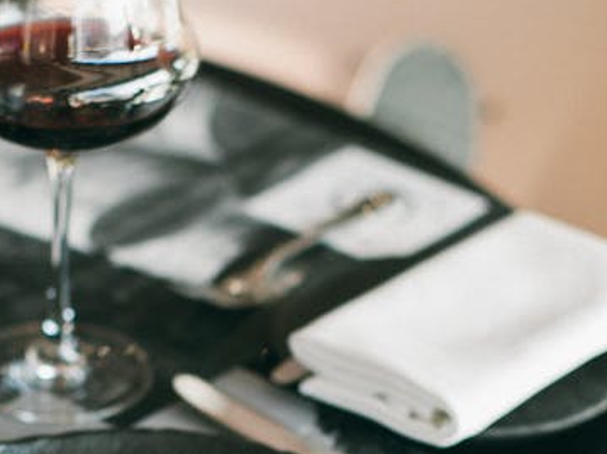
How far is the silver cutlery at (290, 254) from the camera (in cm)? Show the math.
Endpoints: (212, 303), (398, 197)
Actual size ≈ 10.4 cm
Size in pixels = sqrt((398 - 212)^2 + (303 - 197)^2) = 214 px
Focal length ≈ 1930 px
Depth = focal length * actual size / size in pixels = 1930 * 10.4 / 214 = 93.8 cm
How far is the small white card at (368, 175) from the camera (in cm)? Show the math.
Endpoints: (244, 213), (488, 204)
Actual size ≈ 12.7 cm
Size in pixels = sqrt((488 - 244)^2 + (213 - 204)^2) = 244 px
Depth = focal length * actual size / size in pixels = 1930 * 12.7 / 244 = 100.5 cm
